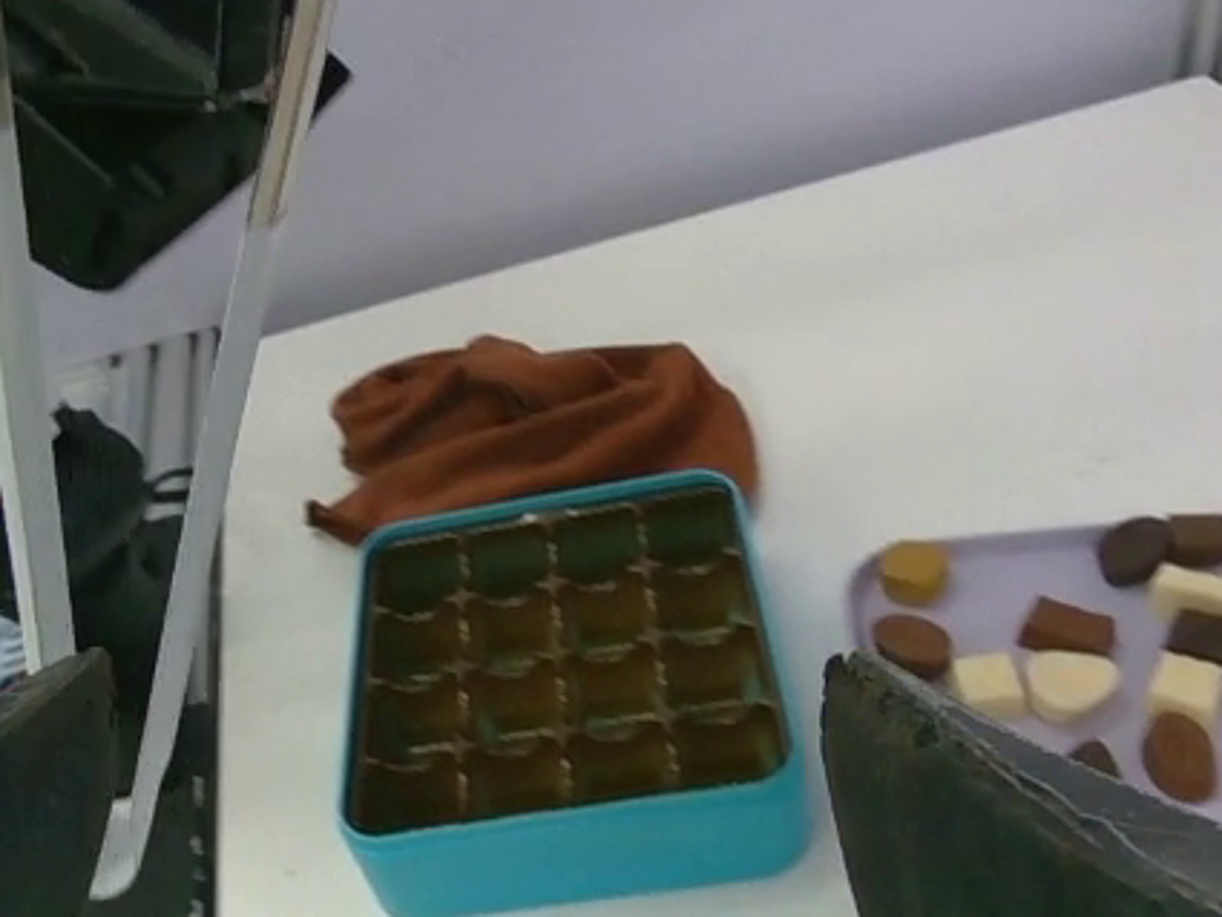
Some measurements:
[request] Is the 30 cm finger gap wide enough to fit the teal box near (570, 768)? (yes/no)
[reply] yes
[request] To drag the teal box near (570, 768) across to the reddish-brown cloth near (478, 424), does it go up or down in the image?
[reply] up
